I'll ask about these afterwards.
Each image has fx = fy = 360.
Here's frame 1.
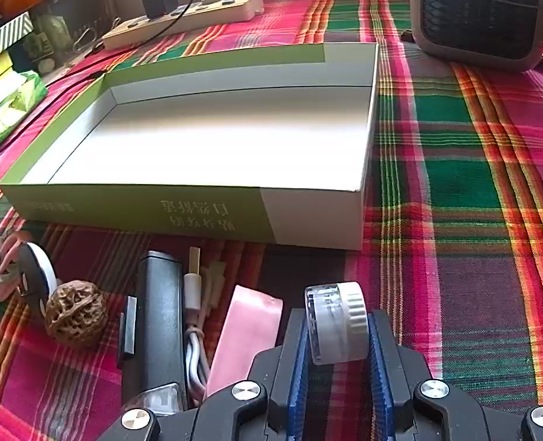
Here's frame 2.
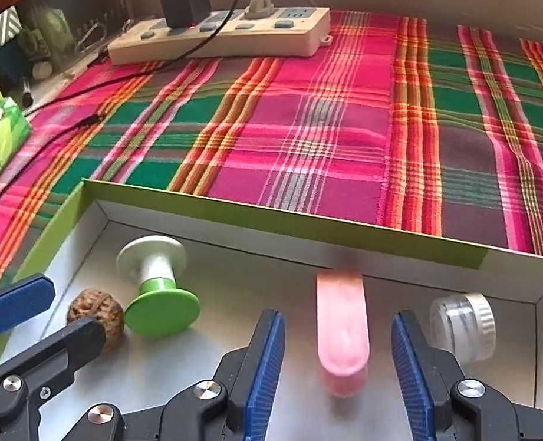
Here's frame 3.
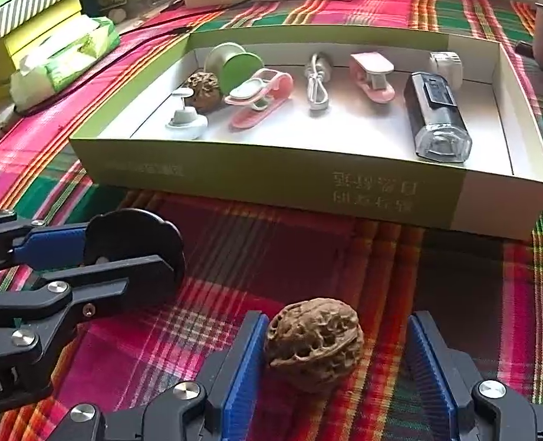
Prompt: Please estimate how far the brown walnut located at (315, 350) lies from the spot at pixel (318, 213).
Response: 7.5 centimetres

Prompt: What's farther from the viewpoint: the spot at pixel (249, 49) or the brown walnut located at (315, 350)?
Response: The spot at pixel (249, 49)

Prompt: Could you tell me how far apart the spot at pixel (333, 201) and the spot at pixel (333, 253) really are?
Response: 2.2 centimetres

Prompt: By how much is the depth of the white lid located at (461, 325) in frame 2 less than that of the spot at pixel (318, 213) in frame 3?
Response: 5.4 centimetres

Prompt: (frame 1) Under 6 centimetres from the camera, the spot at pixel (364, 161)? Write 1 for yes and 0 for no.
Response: 0

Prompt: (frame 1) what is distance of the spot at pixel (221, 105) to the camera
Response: 25.9 centimetres

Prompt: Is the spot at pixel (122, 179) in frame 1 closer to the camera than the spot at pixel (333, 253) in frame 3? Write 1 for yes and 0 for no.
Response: 0

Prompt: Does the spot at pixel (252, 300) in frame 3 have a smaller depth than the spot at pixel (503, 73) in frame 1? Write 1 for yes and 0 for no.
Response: 1

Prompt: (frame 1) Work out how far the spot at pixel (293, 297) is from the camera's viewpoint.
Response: 14.5 centimetres

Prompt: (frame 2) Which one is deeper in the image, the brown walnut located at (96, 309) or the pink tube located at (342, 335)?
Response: The brown walnut

